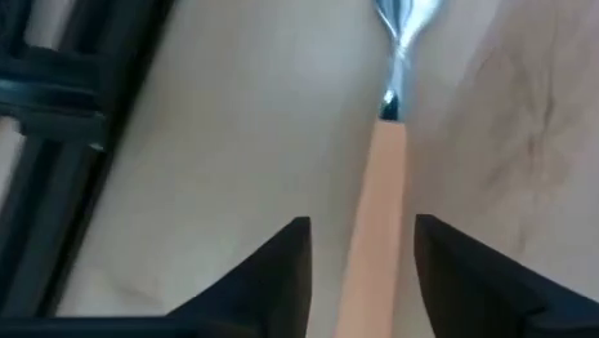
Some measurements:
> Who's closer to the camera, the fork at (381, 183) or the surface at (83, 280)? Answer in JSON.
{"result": "fork at (381, 183)"}
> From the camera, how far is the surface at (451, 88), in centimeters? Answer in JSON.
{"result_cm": 12.5}
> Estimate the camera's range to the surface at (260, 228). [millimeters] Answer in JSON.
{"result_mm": 138}
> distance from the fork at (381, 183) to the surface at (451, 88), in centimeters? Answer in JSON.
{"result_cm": 3.6}
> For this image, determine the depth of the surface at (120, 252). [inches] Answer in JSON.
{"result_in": 5.8}
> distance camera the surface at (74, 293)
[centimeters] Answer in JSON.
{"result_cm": 15.1}
